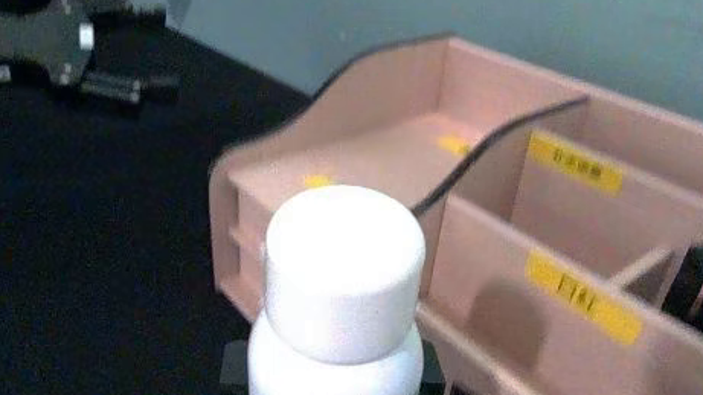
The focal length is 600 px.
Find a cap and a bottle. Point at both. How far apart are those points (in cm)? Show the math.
Cap: pixel (343, 246), depth ≈ 11.9 cm
Bottle: pixel (333, 350), depth ≈ 12.0 cm
Gap in the image plane ≈ 2.1 cm
Depth gap = 12.0 - 11.9 = 0.1 cm
Total distance = √(gap in the image plane² + depth gap²) = √(2.1² + 0.1²) = 2.1 cm
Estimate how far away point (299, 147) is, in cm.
36.8
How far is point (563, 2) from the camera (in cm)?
42.0
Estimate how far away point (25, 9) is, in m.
0.940
